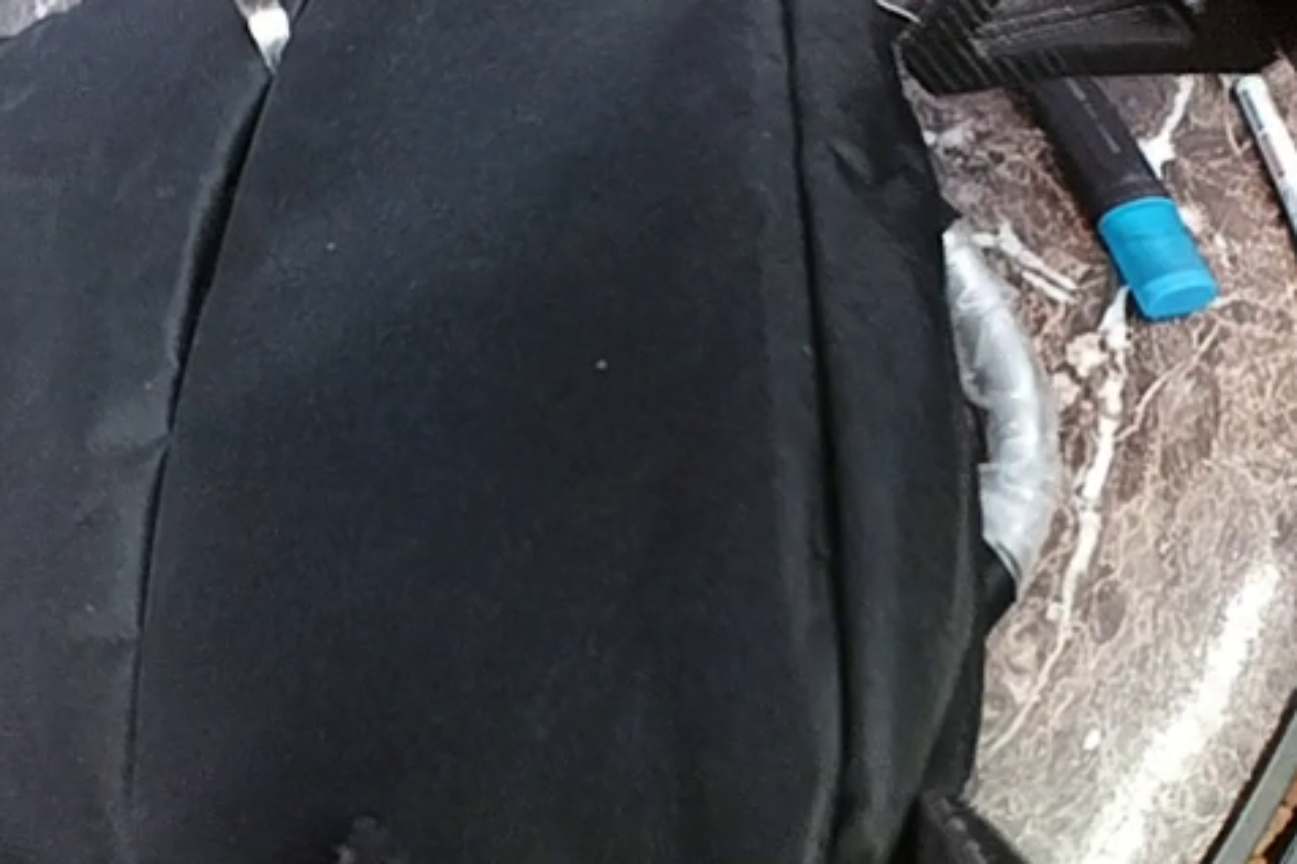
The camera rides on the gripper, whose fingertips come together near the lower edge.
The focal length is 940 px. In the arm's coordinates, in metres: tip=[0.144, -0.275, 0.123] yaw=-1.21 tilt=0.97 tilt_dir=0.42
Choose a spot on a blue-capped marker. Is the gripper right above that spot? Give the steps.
Blue-capped marker: pixel (1137, 219)
Spot straight below the gripper: (667, 855)
Offset right in the picture ≈ 0.132 m
Offset up in the picture ≈ 0.154 m
Picture right, in the arm's axes = (cos(yaw), sin(yaw)) = (cos(-1.21), sin(-1.21)) = (0.353, -0.936)
Picture up, in the arm's axes = (-sin(yaw), cos(yaw)) = (0.936, 0.353)
Move = offset right × picture right + offset up × picture up = 0.132 × (0.353, -0.936) + 0.154 × (0.936, 0.353) = (0.191, -0.069) m
Goal = tip + move = (0.144, -0.275) + (0.191, -0.069) = (0.335, -0.344) m
Length of the move = √(0.191² + (-0.069)²) = 0.203 m
Lined up (within 0.02 m)? 0.203 ≥ 0.02, so no
